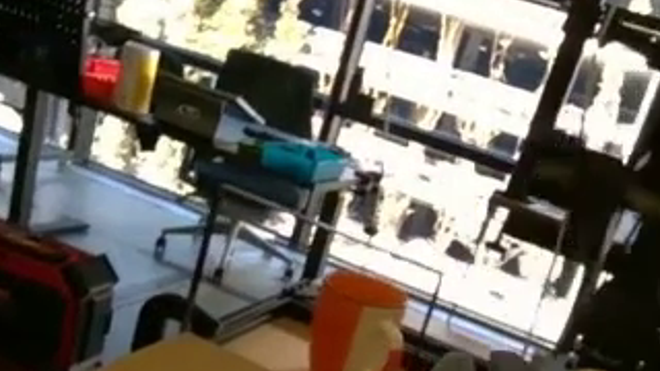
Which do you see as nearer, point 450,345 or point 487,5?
point 450,345

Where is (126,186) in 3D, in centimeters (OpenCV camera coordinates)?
(-116.0, 1.9, 407.5)

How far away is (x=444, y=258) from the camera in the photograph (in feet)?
11.435

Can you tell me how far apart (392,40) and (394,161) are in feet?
2.023

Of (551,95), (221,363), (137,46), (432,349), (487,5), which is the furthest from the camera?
(487,5)

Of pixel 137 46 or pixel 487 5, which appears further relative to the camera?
pixel 487 5

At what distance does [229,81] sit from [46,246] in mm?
1774

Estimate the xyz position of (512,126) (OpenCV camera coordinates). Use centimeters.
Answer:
(92.8, -29.6, 333.9)

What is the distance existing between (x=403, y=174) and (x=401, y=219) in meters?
0.241

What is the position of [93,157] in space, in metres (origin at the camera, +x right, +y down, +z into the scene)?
(-1.318, -0.143, 4.015)

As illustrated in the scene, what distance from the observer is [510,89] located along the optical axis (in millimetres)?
3323

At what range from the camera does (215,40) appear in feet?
12.451

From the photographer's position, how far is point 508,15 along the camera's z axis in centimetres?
328.8

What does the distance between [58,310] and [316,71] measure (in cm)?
206.1

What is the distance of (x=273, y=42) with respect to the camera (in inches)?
145.12

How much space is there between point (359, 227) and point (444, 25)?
1.132m

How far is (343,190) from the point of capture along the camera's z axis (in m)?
2.337

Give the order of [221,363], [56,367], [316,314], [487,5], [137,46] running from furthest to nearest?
[487,5] > [137,46] > [56,367] > [316,314] > [221,363]

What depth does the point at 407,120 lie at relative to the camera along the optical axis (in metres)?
3.518

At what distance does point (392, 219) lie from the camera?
356.3 centimetres

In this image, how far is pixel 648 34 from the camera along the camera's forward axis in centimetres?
116.3

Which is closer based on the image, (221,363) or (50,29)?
(221,363)

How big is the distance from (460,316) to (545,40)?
147.7 centimetres
